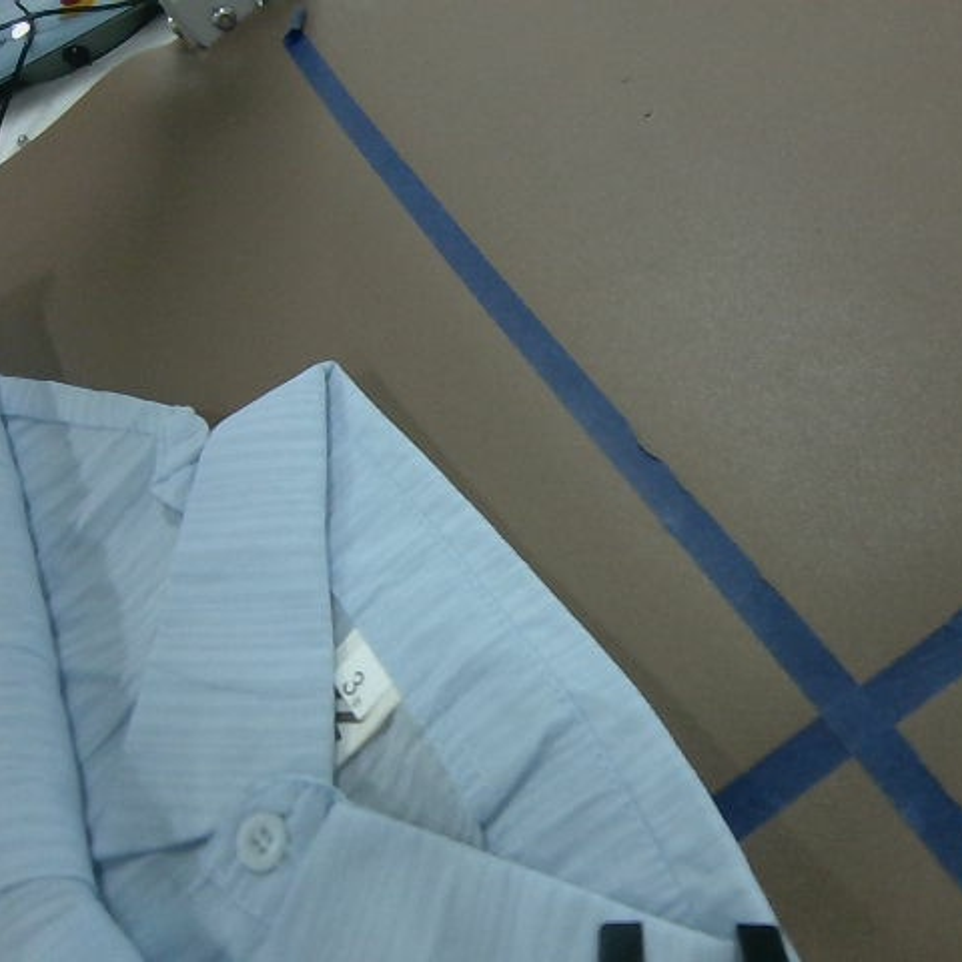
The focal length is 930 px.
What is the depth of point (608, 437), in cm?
23.6
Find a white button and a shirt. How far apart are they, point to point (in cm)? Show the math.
White button: pixel (265, 836), depth ≈ 19.9 cm
Shirt: pixel (171, 572), depth ≈ 24.5 cm
Gap in the image plane ≈ 6.7 cm
Depth gap = 24.5 − 19.9 = 4.6 cm
Straight-line distance = √(gap in the image plane² + depth gap²) = √(6.7² + 4.6²) = 8.1 cm
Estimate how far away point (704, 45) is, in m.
0.30
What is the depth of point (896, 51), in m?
0.28
